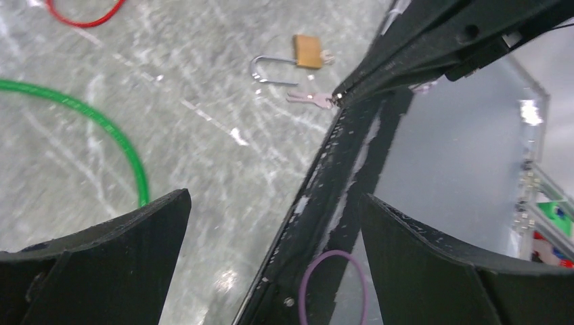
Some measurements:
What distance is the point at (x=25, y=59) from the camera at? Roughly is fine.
34 cm
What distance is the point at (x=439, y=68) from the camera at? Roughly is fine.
20 cm
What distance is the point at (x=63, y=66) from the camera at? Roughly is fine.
35 cm
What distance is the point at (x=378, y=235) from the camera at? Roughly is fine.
12 cm
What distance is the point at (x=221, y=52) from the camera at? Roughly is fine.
45 cm
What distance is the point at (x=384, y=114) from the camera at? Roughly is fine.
56 cm
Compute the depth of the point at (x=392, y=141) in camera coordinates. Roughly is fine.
56 cm
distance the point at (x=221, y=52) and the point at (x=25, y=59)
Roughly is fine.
24 cm
